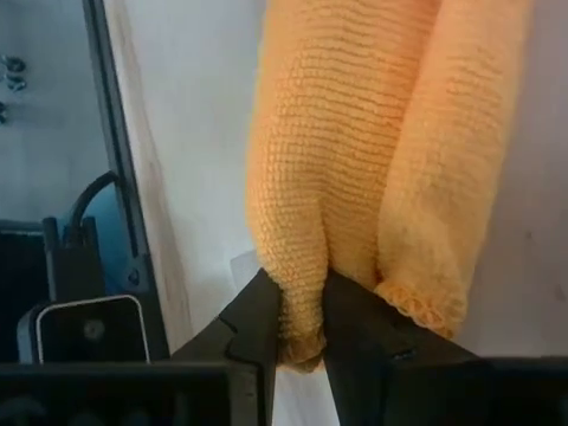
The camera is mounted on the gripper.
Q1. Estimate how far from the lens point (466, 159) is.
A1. Somewhere near 8.2 centimetres.

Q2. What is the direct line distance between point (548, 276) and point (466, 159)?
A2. Estimated: 3.0 centimetres.

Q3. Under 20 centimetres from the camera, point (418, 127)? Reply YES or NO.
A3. YES

